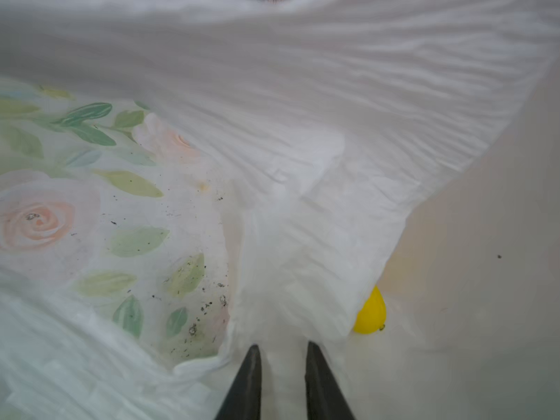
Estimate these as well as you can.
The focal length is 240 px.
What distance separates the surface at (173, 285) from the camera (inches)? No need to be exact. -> around 8 inches
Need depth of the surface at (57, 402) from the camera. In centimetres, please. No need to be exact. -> around 13 centimetres
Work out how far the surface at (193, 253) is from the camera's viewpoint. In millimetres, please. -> around 222 millimetres
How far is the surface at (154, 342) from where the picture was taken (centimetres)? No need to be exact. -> around 17 centimetres
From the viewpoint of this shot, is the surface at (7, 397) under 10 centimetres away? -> no
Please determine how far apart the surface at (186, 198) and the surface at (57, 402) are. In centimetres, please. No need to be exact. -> around 17 centimetres
